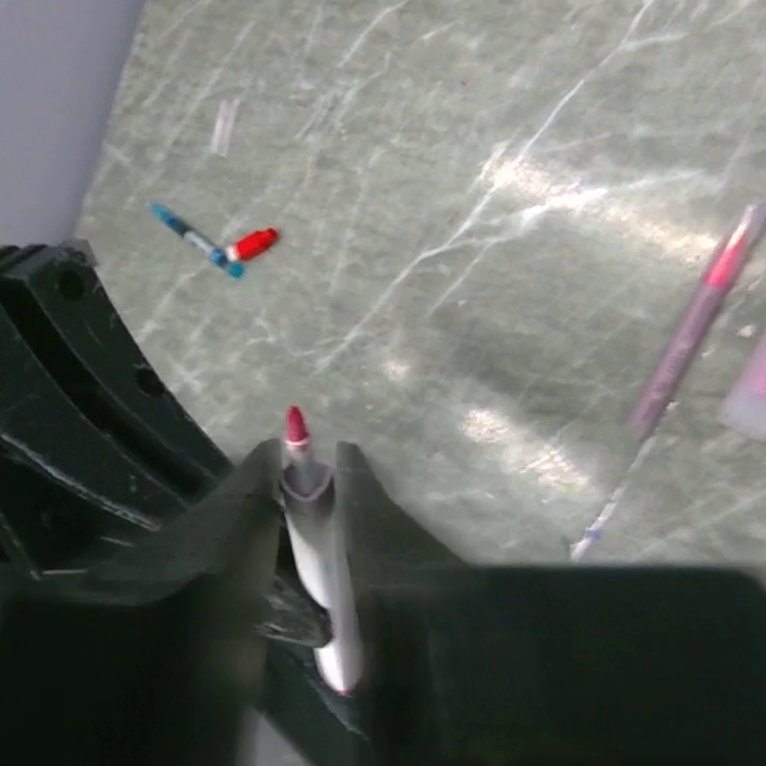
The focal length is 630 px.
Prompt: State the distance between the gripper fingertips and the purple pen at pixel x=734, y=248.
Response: 247 millimetres.

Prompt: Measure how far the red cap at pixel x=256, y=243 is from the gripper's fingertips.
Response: 321 millimetres.

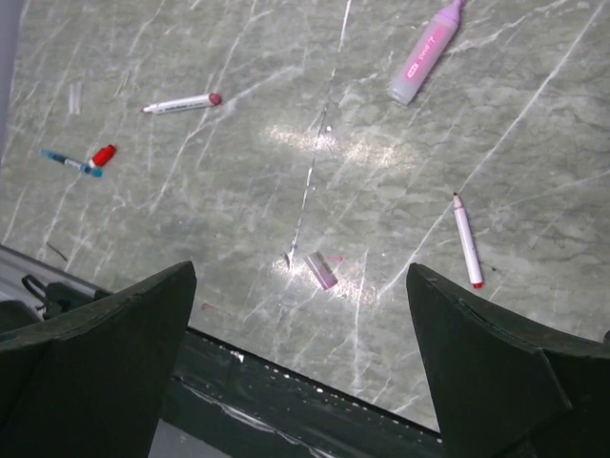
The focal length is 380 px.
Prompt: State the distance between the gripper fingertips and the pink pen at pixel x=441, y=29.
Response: 285 millimetres.

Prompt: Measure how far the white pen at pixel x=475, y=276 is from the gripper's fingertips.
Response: 230 millimetres.

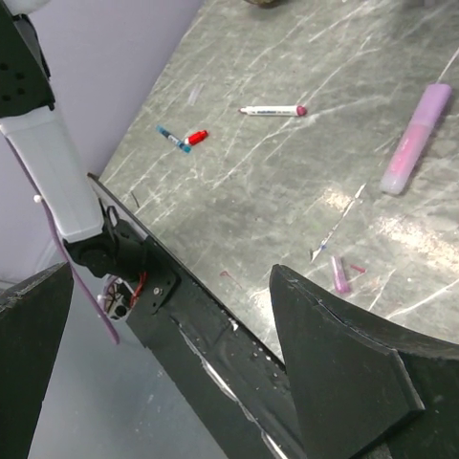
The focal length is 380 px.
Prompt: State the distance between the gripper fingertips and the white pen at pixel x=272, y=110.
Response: 439 millimetres.

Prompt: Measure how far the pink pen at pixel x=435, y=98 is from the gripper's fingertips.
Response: 372 millimetres.

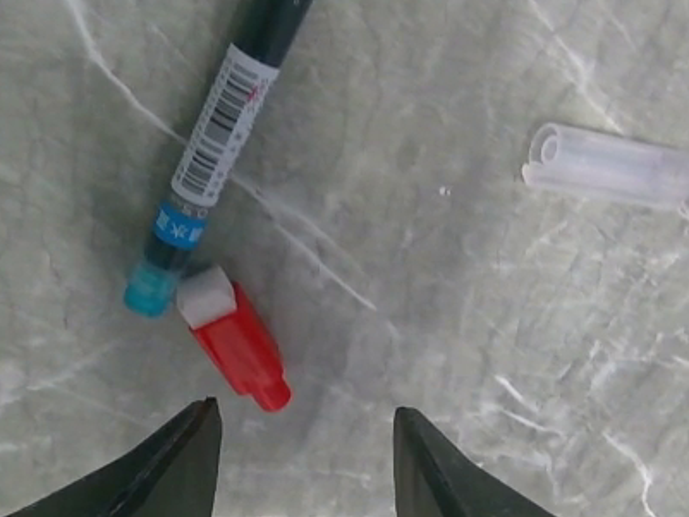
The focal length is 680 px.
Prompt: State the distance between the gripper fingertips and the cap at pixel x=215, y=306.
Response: 31 millimetres.

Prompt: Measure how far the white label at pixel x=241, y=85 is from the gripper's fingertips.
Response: 70 millimetres.

